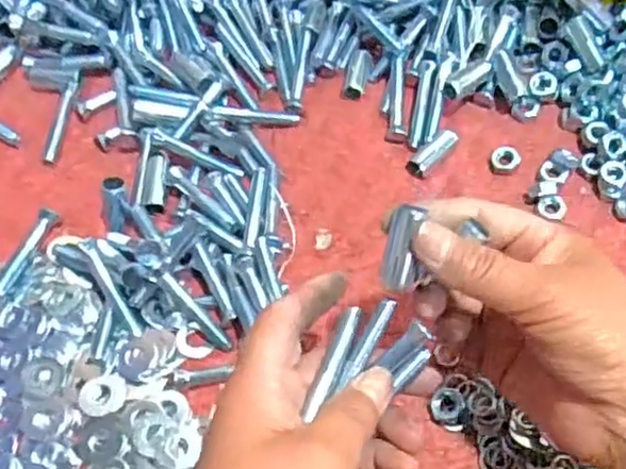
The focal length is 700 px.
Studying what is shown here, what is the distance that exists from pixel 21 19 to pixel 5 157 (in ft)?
0.315

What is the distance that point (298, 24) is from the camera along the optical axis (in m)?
0.481

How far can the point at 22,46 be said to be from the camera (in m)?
0.499

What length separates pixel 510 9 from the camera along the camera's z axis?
0.453m

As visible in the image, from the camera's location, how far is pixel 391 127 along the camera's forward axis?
43.8 cm

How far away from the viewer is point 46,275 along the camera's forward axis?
0.409 m

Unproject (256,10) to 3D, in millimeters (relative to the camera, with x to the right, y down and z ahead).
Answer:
(-35, -148, 487)

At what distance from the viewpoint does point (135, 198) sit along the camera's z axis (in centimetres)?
42.6

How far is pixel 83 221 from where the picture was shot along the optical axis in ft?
1.407

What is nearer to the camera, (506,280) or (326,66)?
(506,280)

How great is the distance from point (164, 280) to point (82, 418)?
8.0 centimetres

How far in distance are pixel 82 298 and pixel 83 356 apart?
34 mm

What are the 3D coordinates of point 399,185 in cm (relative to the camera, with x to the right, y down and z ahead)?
(5.3, -2.9, 42.1)

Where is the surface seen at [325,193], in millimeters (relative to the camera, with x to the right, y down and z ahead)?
(9, -24, 425)

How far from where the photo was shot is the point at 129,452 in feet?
1.139

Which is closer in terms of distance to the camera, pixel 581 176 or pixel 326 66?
pixel 581 176

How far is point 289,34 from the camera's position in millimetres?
480

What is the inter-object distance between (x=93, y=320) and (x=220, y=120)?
144 mm

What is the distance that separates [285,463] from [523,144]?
27.5 centimetres

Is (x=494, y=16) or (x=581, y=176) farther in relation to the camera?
(x=494, y=16)

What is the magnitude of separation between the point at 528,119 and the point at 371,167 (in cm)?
10.4

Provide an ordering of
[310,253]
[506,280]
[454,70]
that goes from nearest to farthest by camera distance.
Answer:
[506,280] < [310,253] < [454,70]

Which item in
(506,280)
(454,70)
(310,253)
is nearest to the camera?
(506,280)
